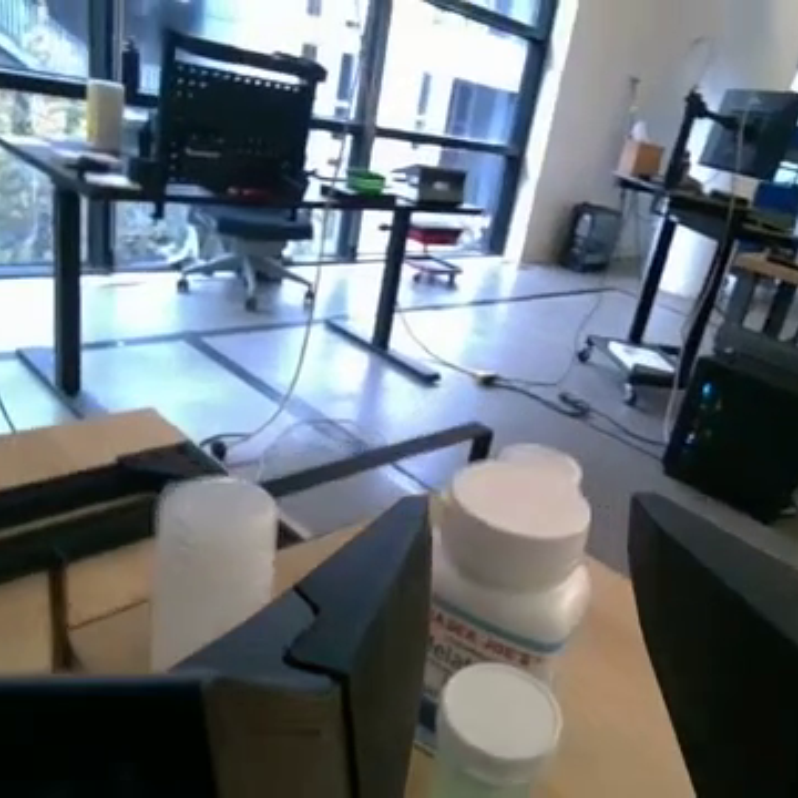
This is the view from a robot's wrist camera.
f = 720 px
Does the white cap seen at (499, 712) lie closer than 3 in to the tips of the claw? Write 1 for yes and 0 for no.
1
How much distance separates the camera from the white bottle seen at (510, 597)?
~7.3 in.
Measure how far the white bottle seen at (510, 597) sits above or below the gripper's centerline in the wrist view.
Down: 2.3 in.
